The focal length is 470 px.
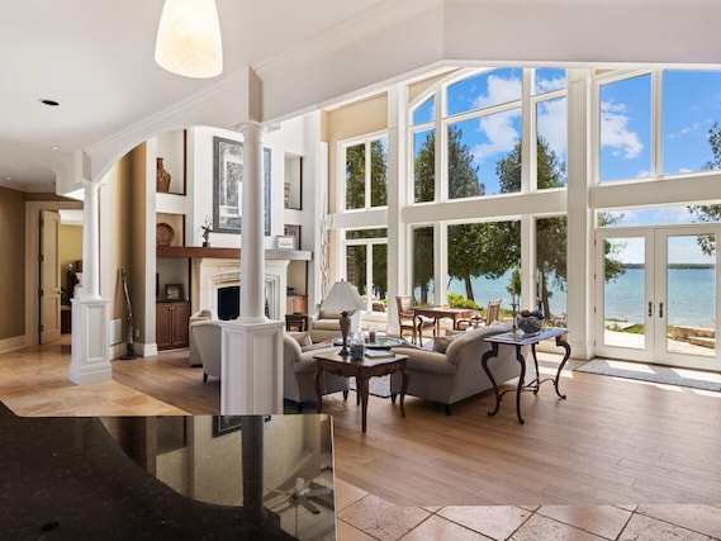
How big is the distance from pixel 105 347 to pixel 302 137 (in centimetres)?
654

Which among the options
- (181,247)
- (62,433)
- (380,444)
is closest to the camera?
(62,433)

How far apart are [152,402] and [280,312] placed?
4709 millimetres

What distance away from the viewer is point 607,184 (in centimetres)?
714

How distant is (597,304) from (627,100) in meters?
3.06

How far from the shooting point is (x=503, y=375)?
17.0ft

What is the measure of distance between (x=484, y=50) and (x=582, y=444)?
304 centimetres

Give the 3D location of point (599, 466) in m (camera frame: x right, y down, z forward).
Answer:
(1.66, 1.36, 3.32)

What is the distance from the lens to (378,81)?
8.53ft

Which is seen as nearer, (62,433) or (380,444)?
(62,433)

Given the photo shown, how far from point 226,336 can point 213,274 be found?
4.96m

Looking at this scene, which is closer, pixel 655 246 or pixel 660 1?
pixel 660 1

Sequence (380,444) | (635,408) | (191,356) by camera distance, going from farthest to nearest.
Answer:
(191,356) > (635,408) > (380,444)

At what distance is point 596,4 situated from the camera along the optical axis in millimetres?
2318

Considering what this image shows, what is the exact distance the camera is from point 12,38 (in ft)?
8.83

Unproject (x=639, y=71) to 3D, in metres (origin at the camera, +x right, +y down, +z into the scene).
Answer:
(4.02, -2.88, 6.94)

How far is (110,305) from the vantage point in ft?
22.2

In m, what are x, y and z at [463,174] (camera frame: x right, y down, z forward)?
(1.94, -1.83, 8.98)

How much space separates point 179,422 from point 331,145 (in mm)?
10795

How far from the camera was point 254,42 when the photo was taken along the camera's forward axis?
9.23 feet

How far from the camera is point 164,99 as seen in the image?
3650mm

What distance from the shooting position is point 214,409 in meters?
4.54

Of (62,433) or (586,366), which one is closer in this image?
(62,433)
